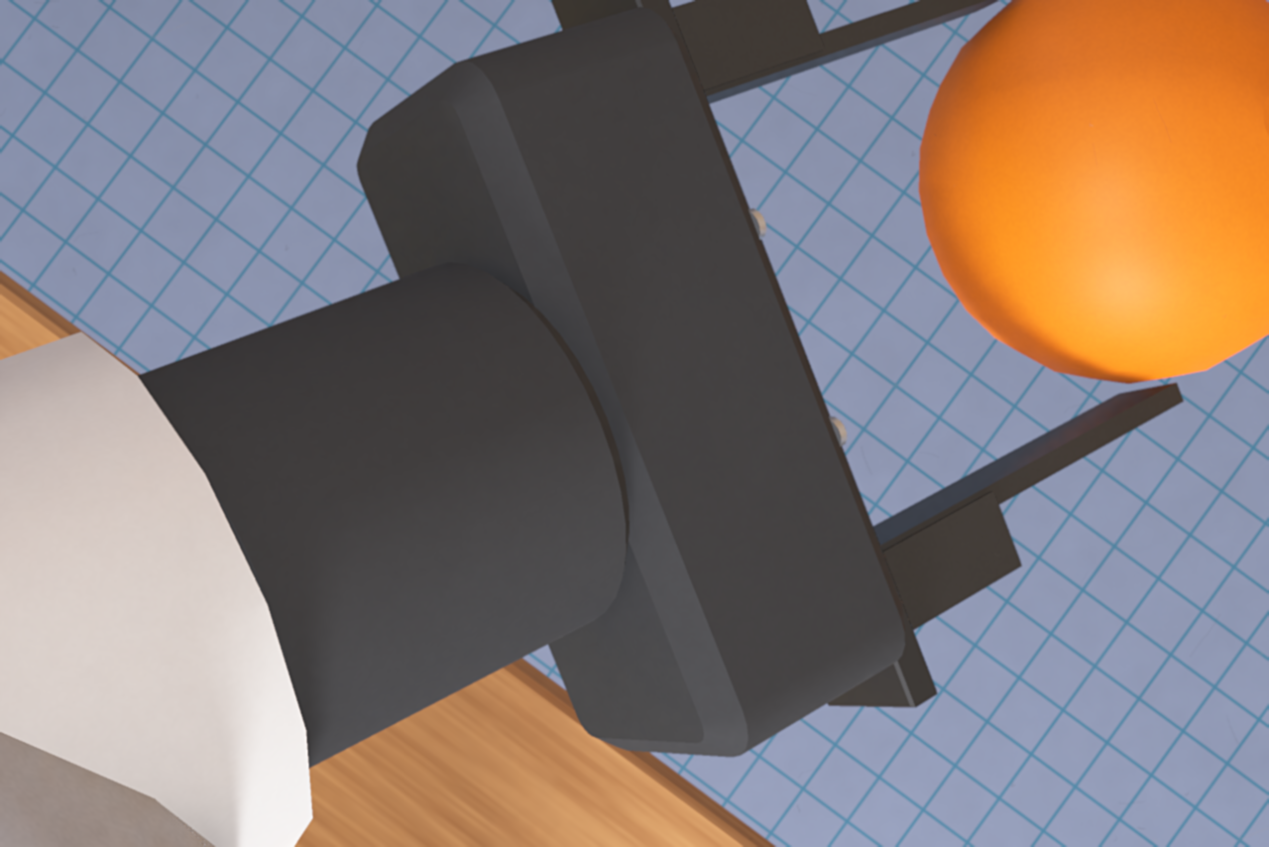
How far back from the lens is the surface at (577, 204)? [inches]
9.7 inches
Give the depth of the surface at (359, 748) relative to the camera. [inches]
18.3 inches
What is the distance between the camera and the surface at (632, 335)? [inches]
9.7 inches
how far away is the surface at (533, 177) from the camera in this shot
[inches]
9.6 inches
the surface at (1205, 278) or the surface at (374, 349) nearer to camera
the surface at (374, 349)
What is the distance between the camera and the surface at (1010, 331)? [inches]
12.6 inches
